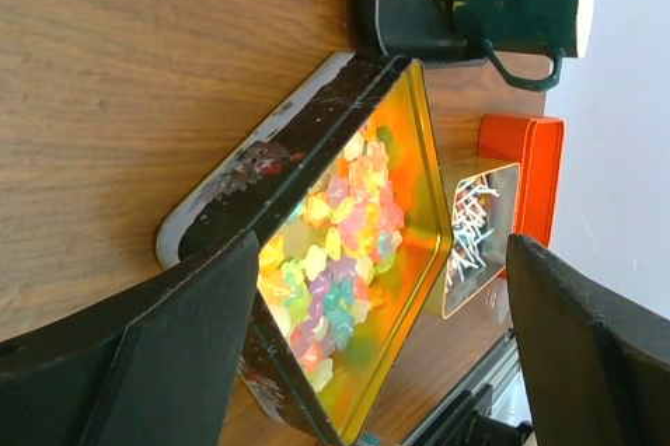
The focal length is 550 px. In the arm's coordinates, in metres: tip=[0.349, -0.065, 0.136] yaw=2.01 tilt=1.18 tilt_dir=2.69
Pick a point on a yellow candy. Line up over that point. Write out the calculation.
Yellow candy: pixel (276, 258)
Where the gripper would land: (89, 181)
Error right in the image ≈ 0.091 m
Error up in the image ≈ -0.065 m
Image right, in the arm's axes = (cos(yaw), sin(yaw)) = (cos(2.01), sin(2.01)) = (-0.425, 0.905)
Image up, in the arm's axes = (-sin(yaw), cos(yaw)) = (-0.905, -0.425)
Move = error right * image right + error up * image up = 0.091 * (-0.425, 0.905) + (-0.065) * (-0.905, -0.425) = (0.020, 0.110) m
Goal = tip + move = (0.349, -0.065) + (0.020, 0.110) = (0.369, 0.045) m
Length of the move = sqrt(0.020^2 + 0.110^2) = 0.112 m
Lined up before moving (within 0.02 m)? 0.112 >= 0.02, so no
